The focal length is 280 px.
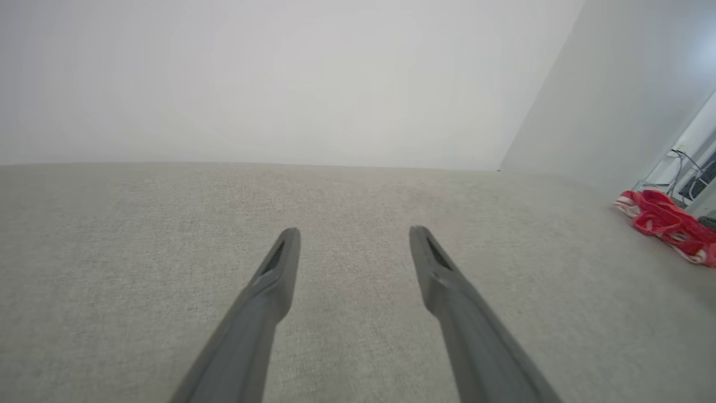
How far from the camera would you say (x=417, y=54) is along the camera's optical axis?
0.510m

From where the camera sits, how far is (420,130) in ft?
1.998

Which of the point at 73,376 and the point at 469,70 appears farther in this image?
the point at 469,70

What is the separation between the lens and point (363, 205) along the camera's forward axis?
0.305m

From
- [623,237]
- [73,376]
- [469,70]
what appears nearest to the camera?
[73,376]

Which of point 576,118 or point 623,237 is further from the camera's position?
point 576,118

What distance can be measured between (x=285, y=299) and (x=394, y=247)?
182mm

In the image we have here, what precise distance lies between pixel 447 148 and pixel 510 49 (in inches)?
9.52

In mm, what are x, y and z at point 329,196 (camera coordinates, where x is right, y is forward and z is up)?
(-30, 309, -4)

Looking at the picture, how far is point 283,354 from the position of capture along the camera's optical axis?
163 millimetres

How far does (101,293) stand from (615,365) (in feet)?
1.221

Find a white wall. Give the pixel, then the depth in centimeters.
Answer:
(279, 83), 45.9 centimeters

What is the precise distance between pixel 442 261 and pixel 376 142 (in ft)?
1.700

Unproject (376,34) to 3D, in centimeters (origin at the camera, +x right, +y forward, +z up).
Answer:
(3.5, 46.7, 27.0)

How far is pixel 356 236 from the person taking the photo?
25.8 cm

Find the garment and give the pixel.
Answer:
(665, 224)

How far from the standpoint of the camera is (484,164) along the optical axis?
74.4cm

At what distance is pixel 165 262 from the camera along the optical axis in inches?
7.94

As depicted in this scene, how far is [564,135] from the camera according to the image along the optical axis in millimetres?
770
